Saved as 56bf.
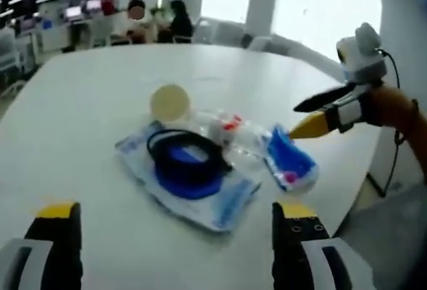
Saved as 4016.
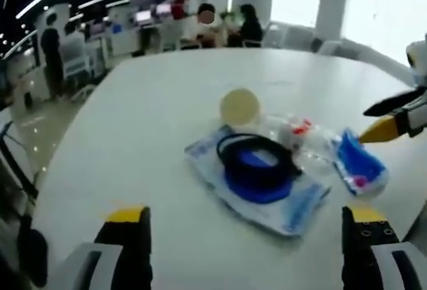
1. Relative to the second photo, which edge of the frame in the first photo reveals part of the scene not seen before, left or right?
right
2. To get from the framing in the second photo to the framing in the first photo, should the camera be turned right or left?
right
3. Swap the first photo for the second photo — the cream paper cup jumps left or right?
right
